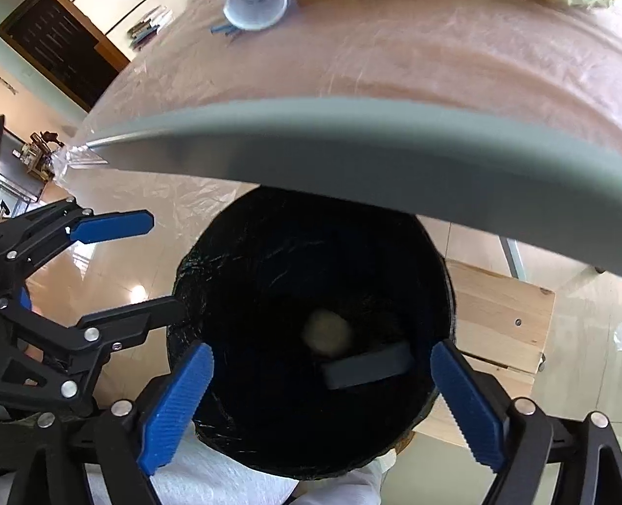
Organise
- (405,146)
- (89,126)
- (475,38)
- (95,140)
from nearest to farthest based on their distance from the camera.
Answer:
(405,146), (475,38), (95,140), (89,126)

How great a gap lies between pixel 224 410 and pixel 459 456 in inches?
31.46

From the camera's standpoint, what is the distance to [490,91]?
2.95 inches

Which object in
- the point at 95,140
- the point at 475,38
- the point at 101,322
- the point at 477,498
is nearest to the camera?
the point at 475,38

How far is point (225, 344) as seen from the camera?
28.6 cm

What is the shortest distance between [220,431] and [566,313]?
95.7 cm

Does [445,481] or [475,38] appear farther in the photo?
[445,481]

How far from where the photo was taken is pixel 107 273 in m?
1.331

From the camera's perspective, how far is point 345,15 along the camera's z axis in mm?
123

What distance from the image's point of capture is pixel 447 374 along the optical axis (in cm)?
9.0

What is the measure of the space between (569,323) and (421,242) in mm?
862

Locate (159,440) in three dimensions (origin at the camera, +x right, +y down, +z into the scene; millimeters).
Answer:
(-42, 51, 63)

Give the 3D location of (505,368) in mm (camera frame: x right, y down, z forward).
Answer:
(251, 148, 312)

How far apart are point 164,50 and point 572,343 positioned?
1.105 metres

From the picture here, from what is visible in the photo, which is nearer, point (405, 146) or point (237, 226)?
point (405, 146)

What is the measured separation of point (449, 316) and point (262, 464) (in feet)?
0.529

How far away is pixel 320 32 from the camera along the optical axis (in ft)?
0.402

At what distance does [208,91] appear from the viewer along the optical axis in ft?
0.449

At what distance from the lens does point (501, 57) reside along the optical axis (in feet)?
0.258

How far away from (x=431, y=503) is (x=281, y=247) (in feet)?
2.976

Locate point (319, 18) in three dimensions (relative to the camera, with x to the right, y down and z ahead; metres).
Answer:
(0.003, -0.130, 0.131)

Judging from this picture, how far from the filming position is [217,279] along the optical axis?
0.923 ft
